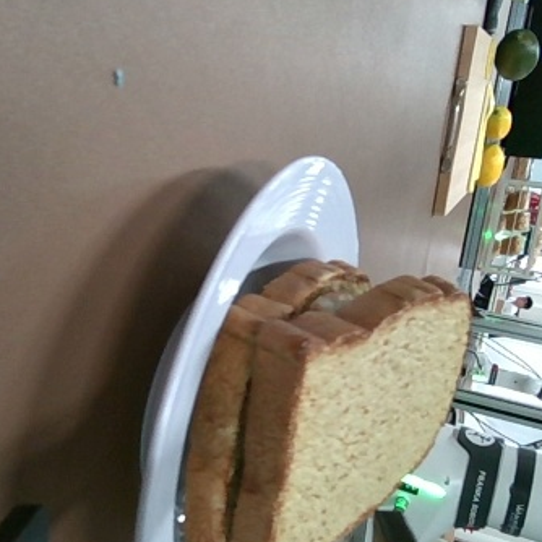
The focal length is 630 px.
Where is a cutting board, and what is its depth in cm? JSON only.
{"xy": [474, 78], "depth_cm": 82.8}
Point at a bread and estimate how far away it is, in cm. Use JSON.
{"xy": [351, 388], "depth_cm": 22.6}
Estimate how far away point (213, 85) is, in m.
0.227
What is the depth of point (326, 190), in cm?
26.5
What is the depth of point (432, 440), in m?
0.317
